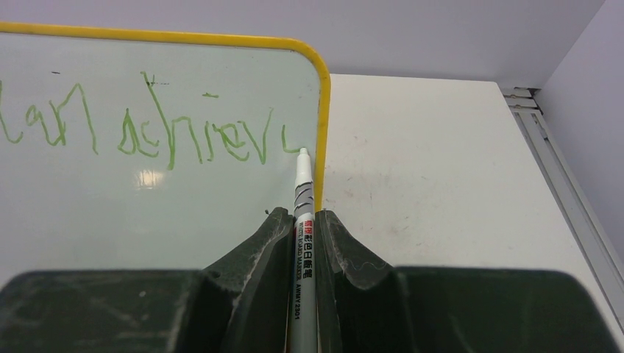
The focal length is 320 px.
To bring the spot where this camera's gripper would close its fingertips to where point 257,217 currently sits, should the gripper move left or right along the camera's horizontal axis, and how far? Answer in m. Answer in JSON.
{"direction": "left", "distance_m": 0.032}

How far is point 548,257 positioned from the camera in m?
0.388

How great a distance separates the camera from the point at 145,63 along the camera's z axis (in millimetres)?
181

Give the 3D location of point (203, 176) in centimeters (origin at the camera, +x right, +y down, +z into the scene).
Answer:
(-6.8, 0.1, 20.5)

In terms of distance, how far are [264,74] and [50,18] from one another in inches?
24.93

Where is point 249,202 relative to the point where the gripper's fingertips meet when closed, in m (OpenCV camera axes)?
(-0.036, -0.001, 0.060)

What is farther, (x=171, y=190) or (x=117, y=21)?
(x=117, y=21)

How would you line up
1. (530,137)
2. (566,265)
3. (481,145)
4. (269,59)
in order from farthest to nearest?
(530,137), (481,145), (566,265), (269,59)

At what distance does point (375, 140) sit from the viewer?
49.7 centimetres

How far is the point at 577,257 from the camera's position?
1.280 ft

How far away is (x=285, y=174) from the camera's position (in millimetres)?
193

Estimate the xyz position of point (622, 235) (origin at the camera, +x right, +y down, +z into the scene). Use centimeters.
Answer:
(42.8, 8.2, 43.3)

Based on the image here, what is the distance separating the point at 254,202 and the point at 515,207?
1.272ft

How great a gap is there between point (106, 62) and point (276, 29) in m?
0.415

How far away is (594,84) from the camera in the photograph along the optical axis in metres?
0.496

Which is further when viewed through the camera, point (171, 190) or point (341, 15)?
point (341, 15)

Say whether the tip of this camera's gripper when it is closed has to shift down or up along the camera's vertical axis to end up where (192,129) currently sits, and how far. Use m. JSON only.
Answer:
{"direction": "up", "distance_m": 0.046}

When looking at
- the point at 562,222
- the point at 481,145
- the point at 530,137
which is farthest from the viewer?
the point at 530,137

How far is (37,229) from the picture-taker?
248 millimetres

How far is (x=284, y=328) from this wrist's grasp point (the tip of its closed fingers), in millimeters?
59

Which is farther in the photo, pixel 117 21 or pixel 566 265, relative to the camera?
pixel 117 21

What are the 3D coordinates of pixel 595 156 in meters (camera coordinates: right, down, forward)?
(0.437, -0.030, 0.481)

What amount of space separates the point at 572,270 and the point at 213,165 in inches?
17.02

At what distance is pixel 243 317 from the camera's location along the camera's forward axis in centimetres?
4.9

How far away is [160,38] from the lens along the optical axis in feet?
0.570

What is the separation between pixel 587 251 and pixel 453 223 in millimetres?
184

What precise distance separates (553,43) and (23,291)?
722mm
